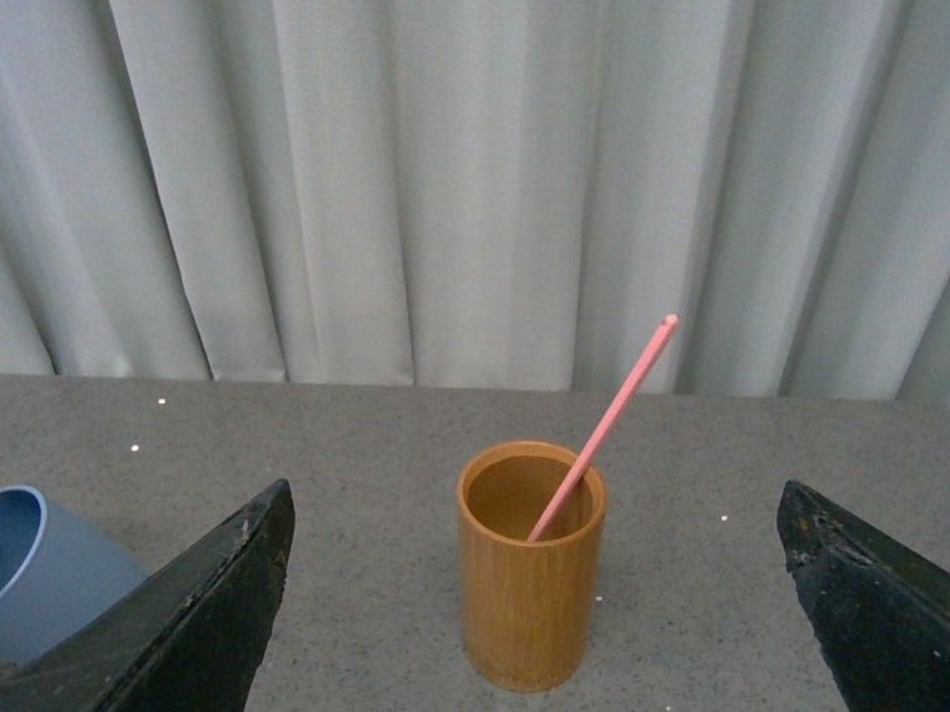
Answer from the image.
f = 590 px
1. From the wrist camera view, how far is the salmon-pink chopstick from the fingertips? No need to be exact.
9 inches
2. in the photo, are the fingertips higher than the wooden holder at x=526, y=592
yes
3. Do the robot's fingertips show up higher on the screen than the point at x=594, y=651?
yes
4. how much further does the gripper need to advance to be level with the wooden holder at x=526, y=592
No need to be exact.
5 inches
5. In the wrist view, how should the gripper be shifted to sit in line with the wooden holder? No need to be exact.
1 inch to the right / 7 inches down
